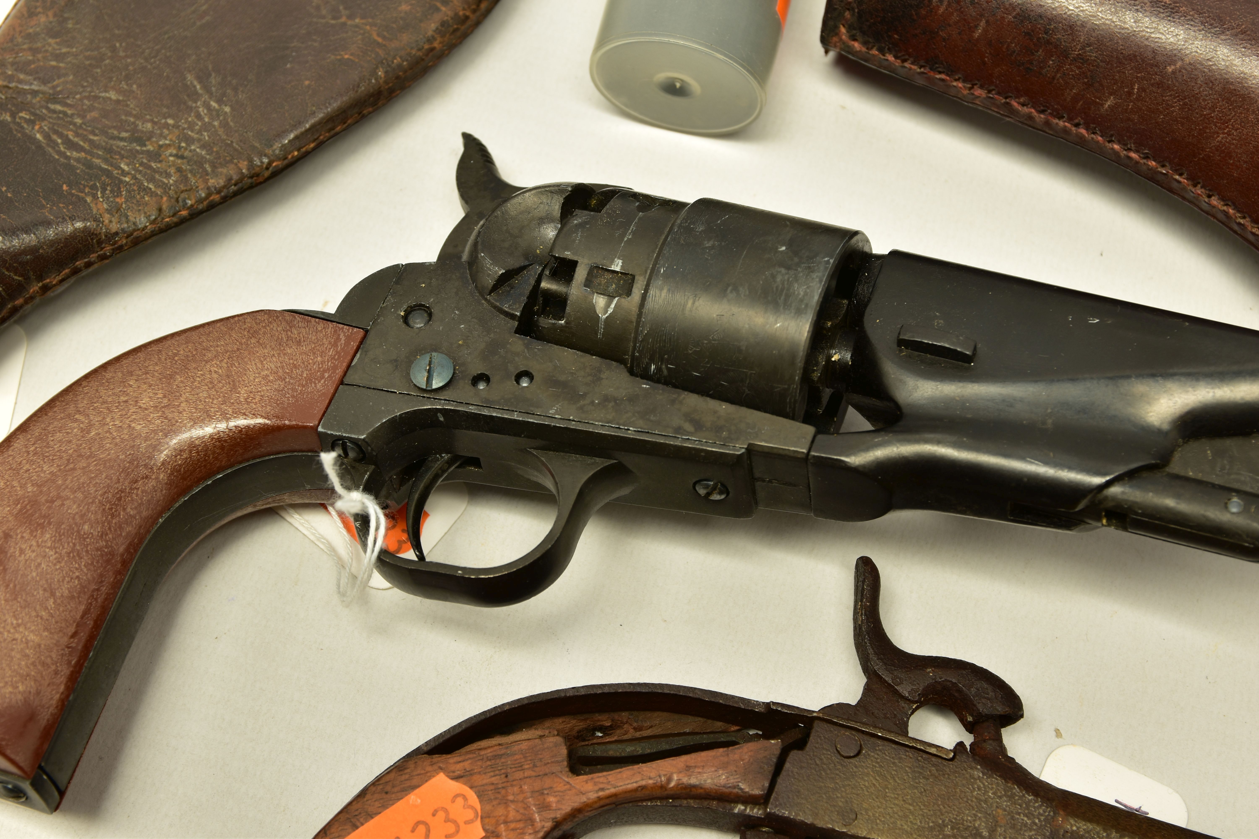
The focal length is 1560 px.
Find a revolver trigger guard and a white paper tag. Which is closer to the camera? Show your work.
Revolver trigger guard: pixel (530, 567), depth ≈ 27.8 cm
White paper tag: pixel (397, 540), depth ≈ 30.6 cm
Depths: 27.8 < 30.6
Closer to the camera: revolver trigger guard
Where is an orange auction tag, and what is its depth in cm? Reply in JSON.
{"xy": [390, 532], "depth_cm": 30.6}
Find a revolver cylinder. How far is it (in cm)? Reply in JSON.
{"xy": [675, 289], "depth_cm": 26.5}
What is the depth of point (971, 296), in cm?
26.1
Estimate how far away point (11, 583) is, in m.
0.26
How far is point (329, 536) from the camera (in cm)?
31.0
